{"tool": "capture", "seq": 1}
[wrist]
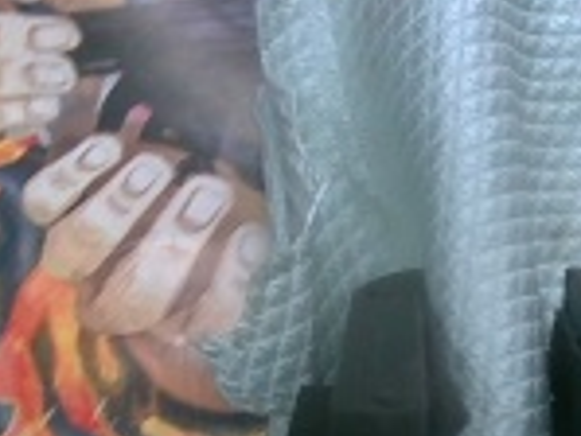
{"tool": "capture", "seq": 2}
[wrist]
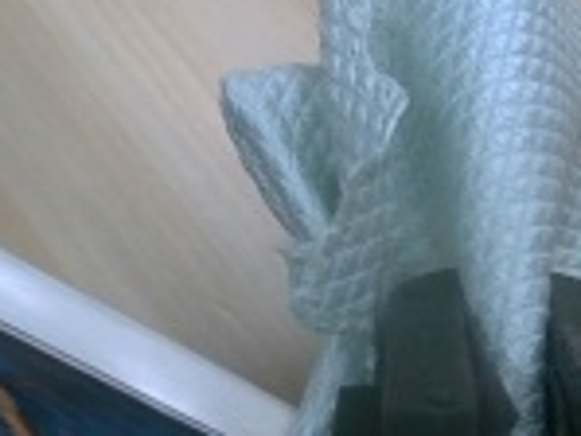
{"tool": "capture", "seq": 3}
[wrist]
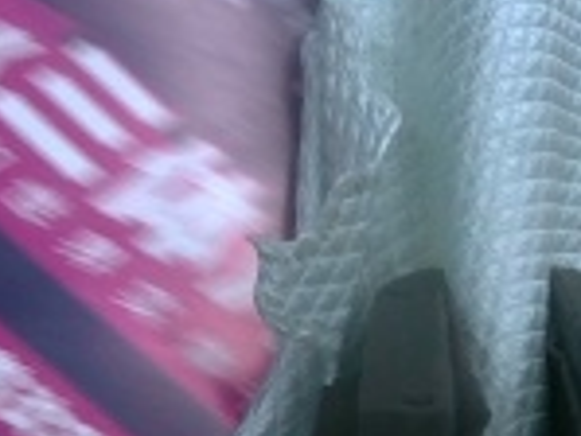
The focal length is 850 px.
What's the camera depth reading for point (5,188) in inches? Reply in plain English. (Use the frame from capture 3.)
Maybe 4.9 in.
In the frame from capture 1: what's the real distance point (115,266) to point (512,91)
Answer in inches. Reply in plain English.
It's about 2.3 in.
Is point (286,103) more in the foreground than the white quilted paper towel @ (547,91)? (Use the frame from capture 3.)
No
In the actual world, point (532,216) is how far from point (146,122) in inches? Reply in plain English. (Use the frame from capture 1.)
My estimate is 2.4 in.
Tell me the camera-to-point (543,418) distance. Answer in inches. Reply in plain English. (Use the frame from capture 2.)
Looks like 3.2 in.
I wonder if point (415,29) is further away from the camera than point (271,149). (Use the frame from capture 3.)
No
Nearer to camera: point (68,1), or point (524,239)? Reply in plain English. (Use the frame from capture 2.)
Point (524,239) is closer to the camera.
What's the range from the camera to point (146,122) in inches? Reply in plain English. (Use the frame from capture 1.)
Roughly 5.1 in from the viewpoint.
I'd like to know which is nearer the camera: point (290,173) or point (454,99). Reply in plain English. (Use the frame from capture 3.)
The nearer one is point (454,99).
